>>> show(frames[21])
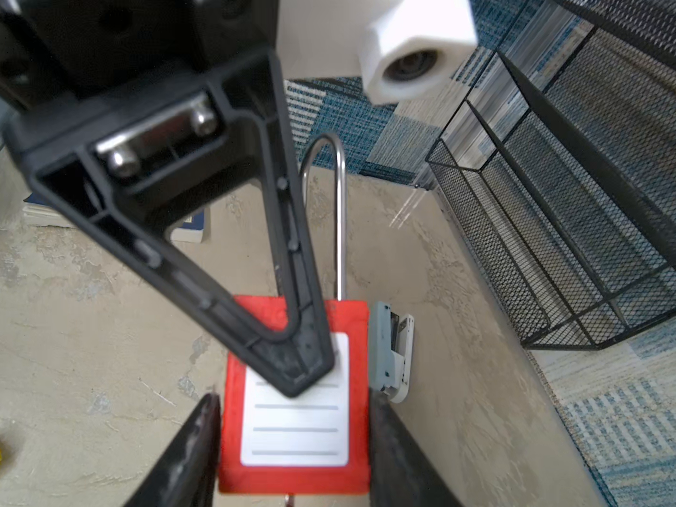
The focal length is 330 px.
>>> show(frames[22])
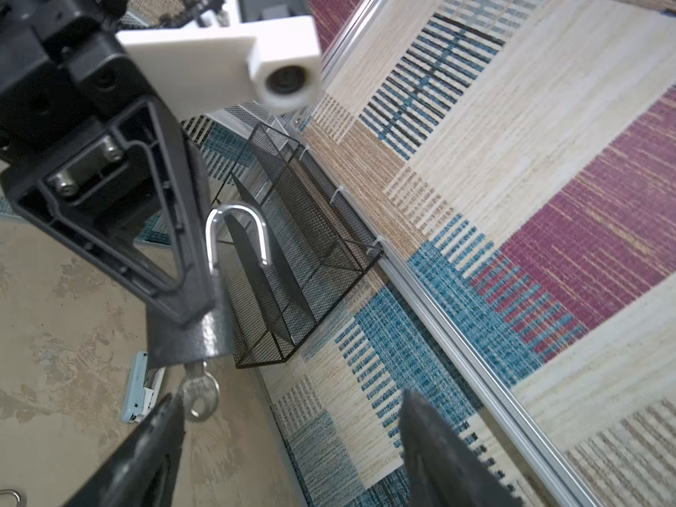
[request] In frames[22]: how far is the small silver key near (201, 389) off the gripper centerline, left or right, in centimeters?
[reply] The left-right offset of the small silver key near (201, 389) with respect to the end effector is 3.3cm to the left.
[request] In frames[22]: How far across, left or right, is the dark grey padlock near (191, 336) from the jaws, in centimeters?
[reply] The off-center distance of the dark grey padlock near (191, 336) from the gripper centerline is 3.6cm to the left.
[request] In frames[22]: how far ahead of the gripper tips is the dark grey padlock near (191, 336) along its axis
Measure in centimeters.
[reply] Depth-wise, along the approach, the dark grey padlock near (191, 336) lies in front of the fingers by 2.8cm.
